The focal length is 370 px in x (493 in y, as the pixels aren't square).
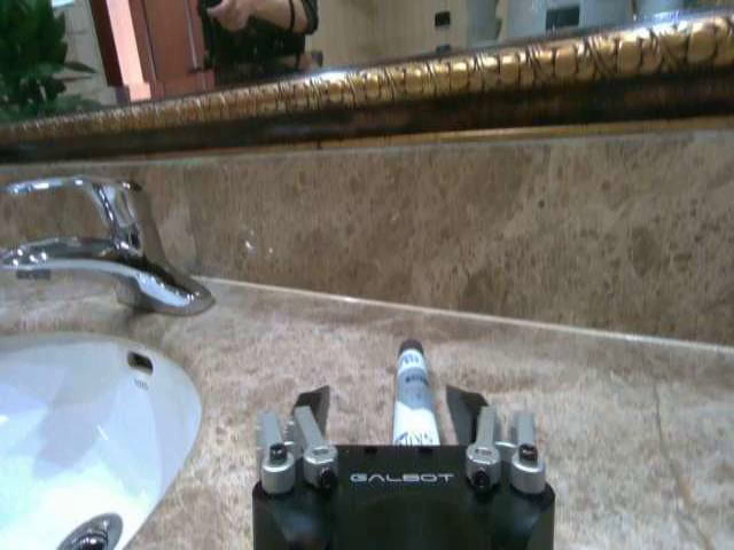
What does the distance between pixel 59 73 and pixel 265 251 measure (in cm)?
83.1

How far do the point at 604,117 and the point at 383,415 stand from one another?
0.246 metres

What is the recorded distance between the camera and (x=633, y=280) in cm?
31.5

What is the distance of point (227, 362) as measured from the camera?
344 mm

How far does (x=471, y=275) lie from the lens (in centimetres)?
37.1

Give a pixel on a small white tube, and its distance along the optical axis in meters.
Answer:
[411,395], 0.246 meters

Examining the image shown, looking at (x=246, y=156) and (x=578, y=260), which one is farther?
(x=246, y=156)

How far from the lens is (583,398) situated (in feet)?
0.875

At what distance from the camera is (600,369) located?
0.291 m

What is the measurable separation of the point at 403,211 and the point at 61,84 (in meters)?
1.001

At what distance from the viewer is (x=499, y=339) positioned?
0.338 meters

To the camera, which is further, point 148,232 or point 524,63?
point 148,232

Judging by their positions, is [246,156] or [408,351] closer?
[408,351]

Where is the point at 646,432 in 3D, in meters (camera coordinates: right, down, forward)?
(0.175, 0.071, 0.236)

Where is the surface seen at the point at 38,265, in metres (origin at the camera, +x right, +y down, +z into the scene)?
(-0.307, -0.012, 0.344)

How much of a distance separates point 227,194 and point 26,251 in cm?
19.9

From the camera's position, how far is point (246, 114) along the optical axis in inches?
16.53

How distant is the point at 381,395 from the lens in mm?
289
